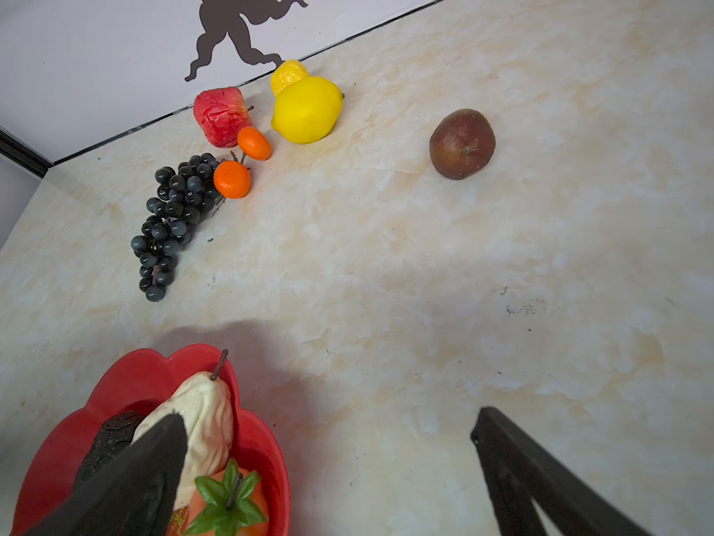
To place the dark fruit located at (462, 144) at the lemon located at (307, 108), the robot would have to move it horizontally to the left in the image.
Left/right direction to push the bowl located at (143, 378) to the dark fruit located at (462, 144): right.
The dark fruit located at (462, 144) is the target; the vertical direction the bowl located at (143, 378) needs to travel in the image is up.
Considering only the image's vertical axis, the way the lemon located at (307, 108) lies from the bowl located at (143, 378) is up.
